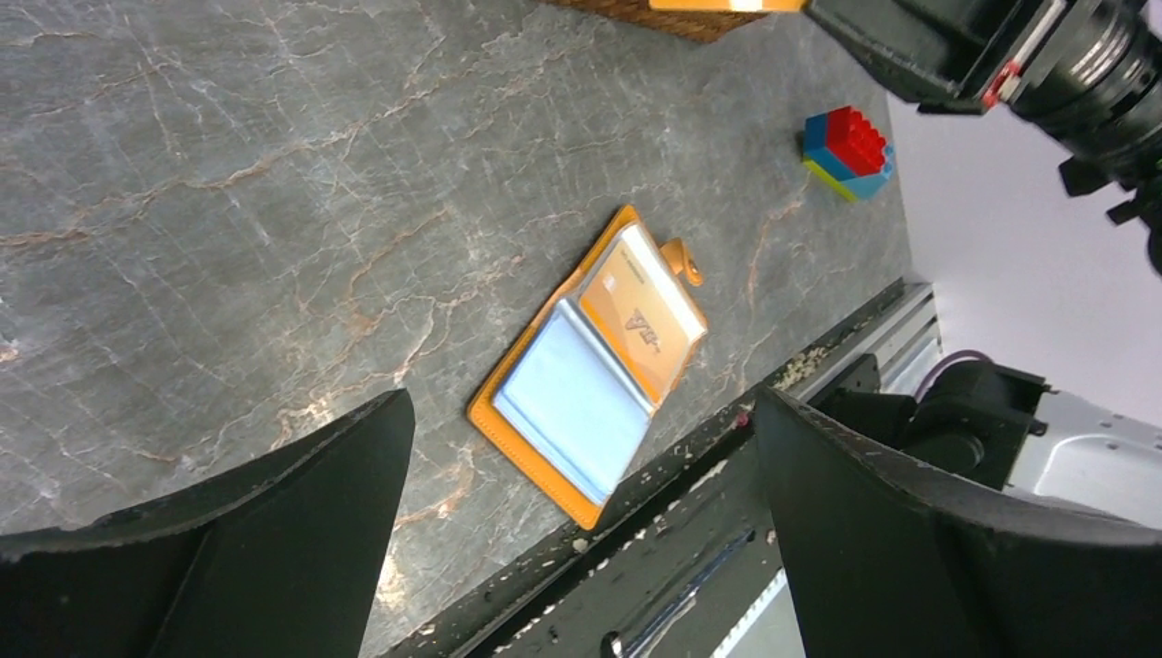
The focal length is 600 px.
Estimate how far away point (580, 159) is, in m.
0.332
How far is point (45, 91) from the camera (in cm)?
18.3
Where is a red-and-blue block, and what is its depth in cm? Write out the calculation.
Pixel: (848, 154)
Edge pixels: (821, 177), (872, 126)
Size in pixels = sqrt((872 - 821)^2 + (177 - 126)^2) = 72 px
Actual size: about 5.8 cm
Depth = focal length * actual size / size in pixels = 600 * 5.8 / 72 = 48.3 cm
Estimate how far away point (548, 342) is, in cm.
30.4
